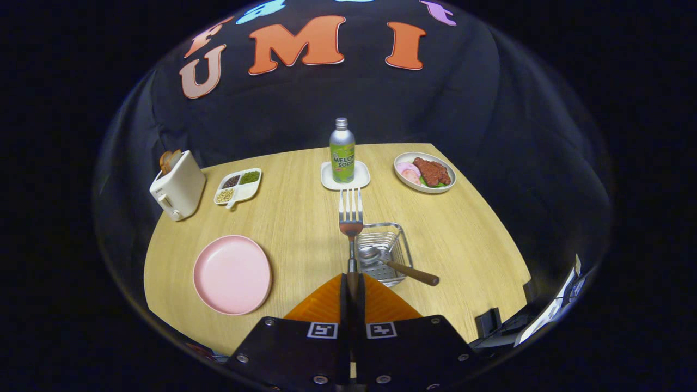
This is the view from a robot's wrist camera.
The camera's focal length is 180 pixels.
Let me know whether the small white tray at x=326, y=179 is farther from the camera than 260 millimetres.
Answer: Yes
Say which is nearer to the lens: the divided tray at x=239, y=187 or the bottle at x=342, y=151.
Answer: The bottle
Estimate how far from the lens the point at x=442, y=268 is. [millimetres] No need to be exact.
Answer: About 301 millimetres
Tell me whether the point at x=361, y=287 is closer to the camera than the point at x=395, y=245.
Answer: Yes
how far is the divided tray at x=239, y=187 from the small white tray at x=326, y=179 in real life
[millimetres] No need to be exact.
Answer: About 280 millimetres
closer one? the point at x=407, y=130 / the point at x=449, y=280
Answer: The point at x=449, y=280
